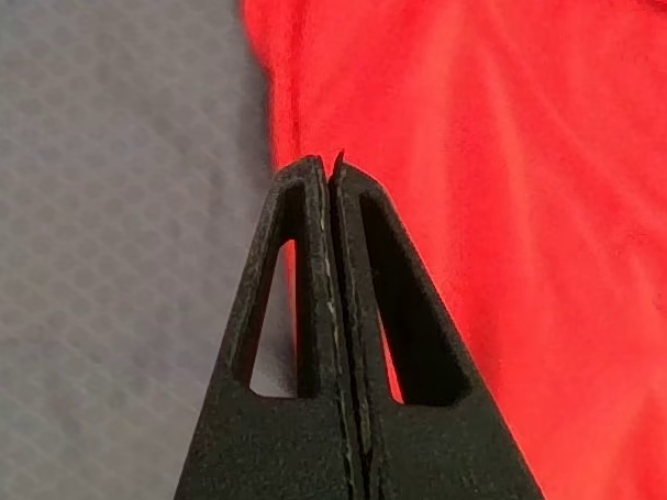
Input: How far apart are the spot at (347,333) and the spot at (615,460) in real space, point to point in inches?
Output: Approx. 7.6 inches.
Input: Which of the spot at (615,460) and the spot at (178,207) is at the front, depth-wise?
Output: The spot at (178,207).
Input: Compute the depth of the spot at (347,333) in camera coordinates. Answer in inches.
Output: Approx. 3.7 inches.
